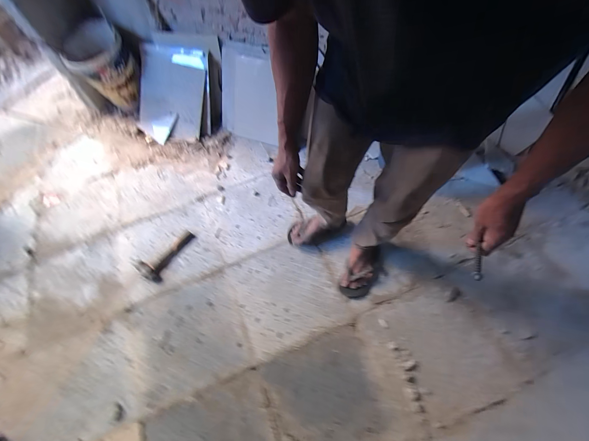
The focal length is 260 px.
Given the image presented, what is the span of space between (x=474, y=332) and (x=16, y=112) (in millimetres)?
2637

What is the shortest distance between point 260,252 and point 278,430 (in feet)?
1.988

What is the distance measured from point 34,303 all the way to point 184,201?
2.305 feet

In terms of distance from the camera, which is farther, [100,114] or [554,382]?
[100,114]

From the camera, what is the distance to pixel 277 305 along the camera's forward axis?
39.49 inches

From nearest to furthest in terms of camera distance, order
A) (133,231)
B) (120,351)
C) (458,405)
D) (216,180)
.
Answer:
(458,405), (120,351), (133,231), (216,180)

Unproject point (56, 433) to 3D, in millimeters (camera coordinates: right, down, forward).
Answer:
(-745, 667, 821)

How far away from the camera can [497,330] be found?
89.2 cm

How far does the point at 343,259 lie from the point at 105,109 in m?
1.622

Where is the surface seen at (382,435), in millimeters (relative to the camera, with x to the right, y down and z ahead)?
(259, 635, 775)

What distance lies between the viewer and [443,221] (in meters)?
1.137

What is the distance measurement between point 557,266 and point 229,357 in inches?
49.47

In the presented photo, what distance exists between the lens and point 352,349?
90.8 cm

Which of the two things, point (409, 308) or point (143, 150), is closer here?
point (409, 308)

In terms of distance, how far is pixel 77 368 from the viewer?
37.13 inches

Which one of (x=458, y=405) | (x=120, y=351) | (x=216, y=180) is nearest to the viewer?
(x=458, y=405)

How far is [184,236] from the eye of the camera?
1165 millimetres

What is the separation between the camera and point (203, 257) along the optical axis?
112.4cm

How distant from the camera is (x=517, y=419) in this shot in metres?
0.845

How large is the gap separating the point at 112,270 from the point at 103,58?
104.6 cm

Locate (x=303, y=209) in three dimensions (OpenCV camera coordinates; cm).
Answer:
(4.0, -5.3, 122.9)

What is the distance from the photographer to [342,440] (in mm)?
778
